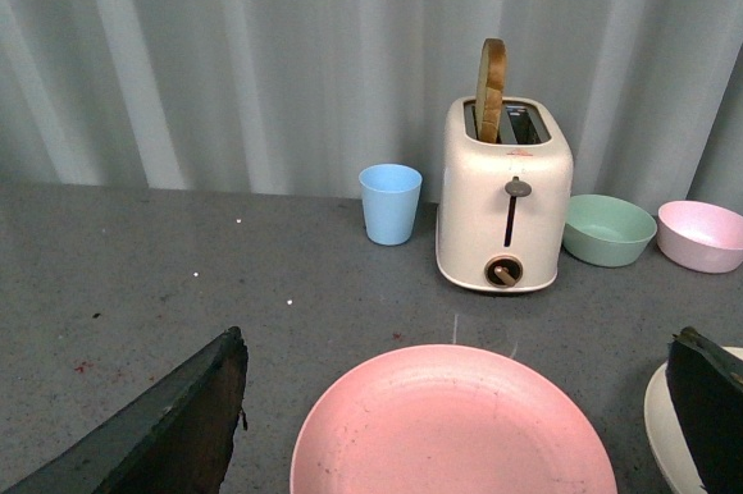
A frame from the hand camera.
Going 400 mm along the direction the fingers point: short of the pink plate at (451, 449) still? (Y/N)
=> N
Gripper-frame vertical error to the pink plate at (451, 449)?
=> down: 277 mm
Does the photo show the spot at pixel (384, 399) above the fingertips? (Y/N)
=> N
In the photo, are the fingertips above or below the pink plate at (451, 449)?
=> above
